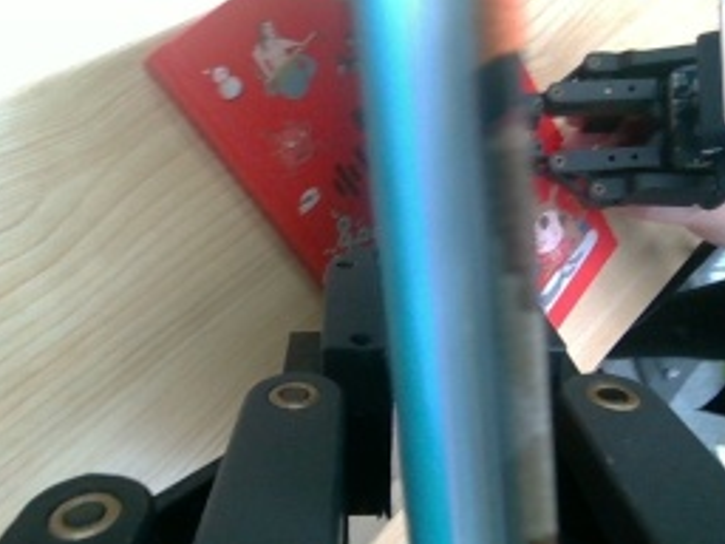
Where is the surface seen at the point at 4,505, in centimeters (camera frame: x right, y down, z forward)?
(-13.1, 8.5, 21.8)

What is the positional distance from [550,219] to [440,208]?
32.3 cm

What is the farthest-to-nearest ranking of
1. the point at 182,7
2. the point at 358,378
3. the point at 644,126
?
1. the point at 644,126
2. the point at 182,7
3. the point at 358,378

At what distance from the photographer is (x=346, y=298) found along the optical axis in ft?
0.323

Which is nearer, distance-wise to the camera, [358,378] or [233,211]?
[358,378]

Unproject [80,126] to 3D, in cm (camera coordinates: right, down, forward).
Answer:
(-10.7, -5.5, 23.3)

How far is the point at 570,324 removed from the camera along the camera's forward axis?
0.390 metres

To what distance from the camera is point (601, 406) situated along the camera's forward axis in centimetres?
7.2

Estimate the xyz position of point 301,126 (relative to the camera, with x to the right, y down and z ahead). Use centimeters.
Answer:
(-2.7, -6.4, 27.2)

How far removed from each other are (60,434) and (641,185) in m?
0.268

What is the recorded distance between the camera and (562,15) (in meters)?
0.381

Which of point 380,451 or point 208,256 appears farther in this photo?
point 208,256

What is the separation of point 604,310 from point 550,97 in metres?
0.169

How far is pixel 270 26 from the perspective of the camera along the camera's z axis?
264mm

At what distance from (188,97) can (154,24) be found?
3.4 cm

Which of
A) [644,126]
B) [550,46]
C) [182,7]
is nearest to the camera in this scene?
[182,7]

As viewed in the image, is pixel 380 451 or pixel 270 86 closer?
pixel 380 451

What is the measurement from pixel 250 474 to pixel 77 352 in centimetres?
19.7

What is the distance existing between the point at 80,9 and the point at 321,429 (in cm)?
22.6

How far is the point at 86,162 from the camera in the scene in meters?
0.234

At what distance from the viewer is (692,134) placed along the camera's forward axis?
0.278 metres

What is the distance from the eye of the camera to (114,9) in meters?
0.240

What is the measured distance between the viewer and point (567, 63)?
38.5cm
